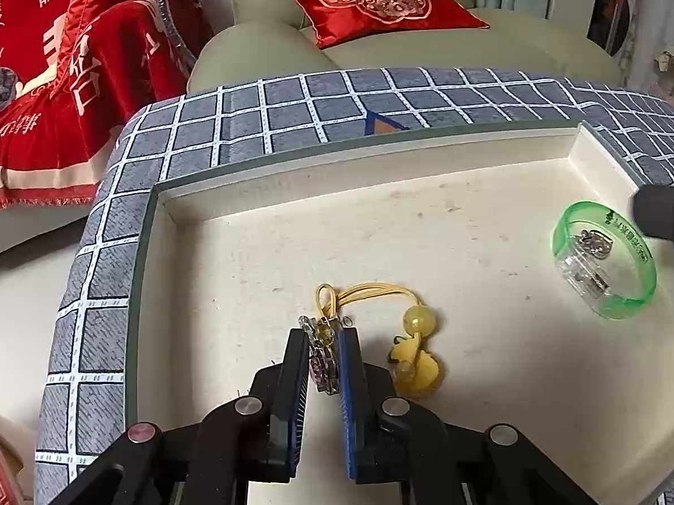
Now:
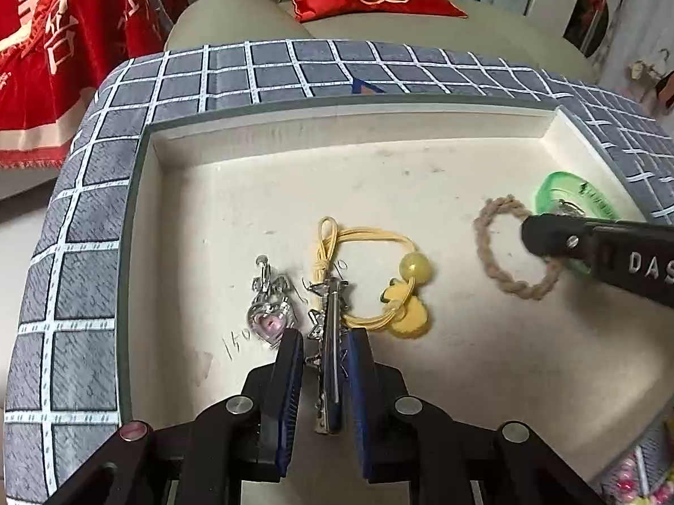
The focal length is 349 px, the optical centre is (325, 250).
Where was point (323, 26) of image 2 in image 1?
[345, 50]
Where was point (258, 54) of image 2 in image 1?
[271, 92]
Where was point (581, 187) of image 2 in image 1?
[606, 217]
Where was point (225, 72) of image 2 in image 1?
[238, 115]
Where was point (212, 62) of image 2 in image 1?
[226, 105]
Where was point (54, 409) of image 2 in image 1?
[79, 452]
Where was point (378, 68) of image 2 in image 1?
[393, 97]
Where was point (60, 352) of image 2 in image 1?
[84, 402]
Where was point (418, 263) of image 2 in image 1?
[423, 316]
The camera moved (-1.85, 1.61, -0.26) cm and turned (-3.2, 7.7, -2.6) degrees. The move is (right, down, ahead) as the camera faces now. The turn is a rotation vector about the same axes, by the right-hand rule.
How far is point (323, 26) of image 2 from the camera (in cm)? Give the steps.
Match in image 1: (345, 50)
Lens distortion: too large to triangulate
Estimated depth: about 58.2 cm
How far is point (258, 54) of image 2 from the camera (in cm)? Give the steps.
Match in image 1: (271, 92)
Lens distortion: too large to triangulate
Estimated depth: about 27.4 cm
